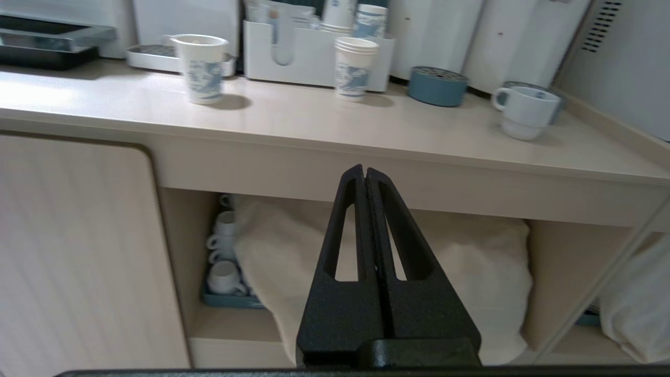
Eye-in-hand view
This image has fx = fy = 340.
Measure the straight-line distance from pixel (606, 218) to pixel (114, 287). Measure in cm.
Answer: around 86.9 centimetres
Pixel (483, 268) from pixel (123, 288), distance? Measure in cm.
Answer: around 73.7 centimetres
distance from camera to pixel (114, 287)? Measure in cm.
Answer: around 60.9 centimetres
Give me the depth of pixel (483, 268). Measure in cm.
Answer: around 78.1 centimetres
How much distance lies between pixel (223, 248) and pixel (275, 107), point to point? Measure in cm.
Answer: around 40.2 centimetres
